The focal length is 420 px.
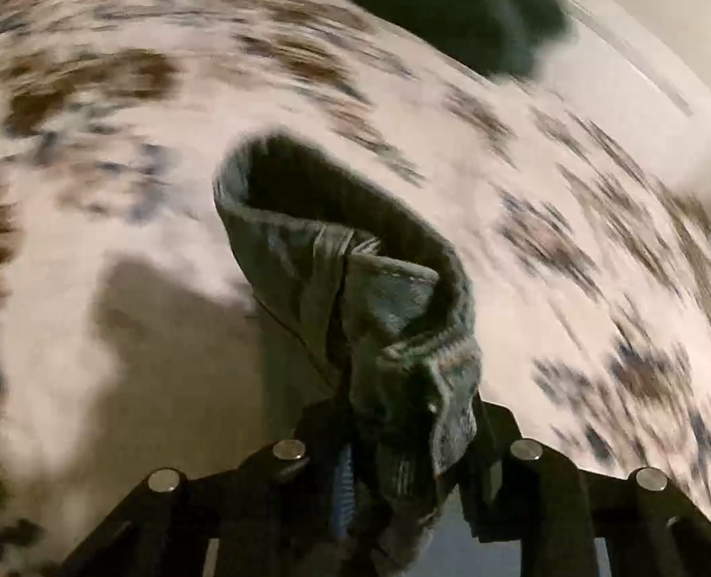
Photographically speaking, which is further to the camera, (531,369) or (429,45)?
(429,45)

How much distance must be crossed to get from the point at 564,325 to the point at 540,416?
0.172 m

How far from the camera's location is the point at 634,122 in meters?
1.322

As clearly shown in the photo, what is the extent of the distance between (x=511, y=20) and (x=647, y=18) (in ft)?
2.399

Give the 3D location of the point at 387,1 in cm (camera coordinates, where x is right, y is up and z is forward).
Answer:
(6.6, 77.7, 93.7)

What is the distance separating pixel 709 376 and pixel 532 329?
0.584 metres

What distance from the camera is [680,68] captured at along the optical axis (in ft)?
3.688

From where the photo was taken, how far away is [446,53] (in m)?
0.988

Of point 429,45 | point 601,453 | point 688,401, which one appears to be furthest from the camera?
point 429,45

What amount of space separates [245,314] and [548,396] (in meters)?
0.336

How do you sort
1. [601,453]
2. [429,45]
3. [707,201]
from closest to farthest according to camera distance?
[601,453]
[429,45]
[707,201]

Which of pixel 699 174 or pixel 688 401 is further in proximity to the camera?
pixel 699 174

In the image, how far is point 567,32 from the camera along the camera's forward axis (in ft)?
3.888

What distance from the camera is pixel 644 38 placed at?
1.130 m

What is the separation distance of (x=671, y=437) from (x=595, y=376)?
0.199 m

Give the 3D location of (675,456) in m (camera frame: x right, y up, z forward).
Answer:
(0.466, -0.266, 0.449)

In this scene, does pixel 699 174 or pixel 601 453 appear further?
pixel 699 174

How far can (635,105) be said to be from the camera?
128.3cm

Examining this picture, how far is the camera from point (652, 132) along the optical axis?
51.62 inches

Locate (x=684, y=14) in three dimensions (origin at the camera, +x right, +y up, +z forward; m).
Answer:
(1.281, 1.081, 0.984)

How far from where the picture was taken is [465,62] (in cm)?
99.3

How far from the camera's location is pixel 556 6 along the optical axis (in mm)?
1131

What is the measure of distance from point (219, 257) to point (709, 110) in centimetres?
191.1
